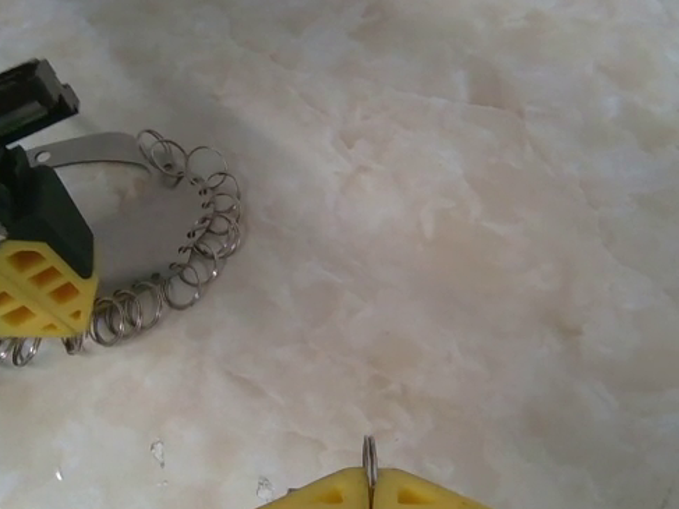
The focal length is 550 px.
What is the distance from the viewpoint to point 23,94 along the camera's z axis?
18.2 centimetres

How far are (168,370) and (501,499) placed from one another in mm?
159

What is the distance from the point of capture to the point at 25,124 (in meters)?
0.199

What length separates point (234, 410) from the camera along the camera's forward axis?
0.245 m

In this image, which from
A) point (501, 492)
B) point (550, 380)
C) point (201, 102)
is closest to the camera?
point (501, 492)

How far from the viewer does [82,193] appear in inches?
12.09

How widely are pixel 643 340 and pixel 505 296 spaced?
66 millimetres

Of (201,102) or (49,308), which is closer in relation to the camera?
(49,308)

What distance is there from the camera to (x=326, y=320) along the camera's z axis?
0.858 feet

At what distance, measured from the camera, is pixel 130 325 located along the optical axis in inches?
10.56

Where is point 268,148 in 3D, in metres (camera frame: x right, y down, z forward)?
(-0.039, -0.058, 0.312)

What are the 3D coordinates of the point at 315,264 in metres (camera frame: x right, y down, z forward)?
(-0.012, 0.005, 0.276)

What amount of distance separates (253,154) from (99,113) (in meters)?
0.099

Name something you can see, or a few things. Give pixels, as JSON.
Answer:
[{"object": "small metal ring", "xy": [370, 456]}, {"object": "keyring", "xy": [195, 248]}]

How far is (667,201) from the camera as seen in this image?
0.907 feet

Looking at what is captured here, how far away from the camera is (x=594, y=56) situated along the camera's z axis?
32.5cm

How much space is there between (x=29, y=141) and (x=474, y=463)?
0.298 metres

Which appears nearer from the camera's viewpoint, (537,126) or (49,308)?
(49,308)
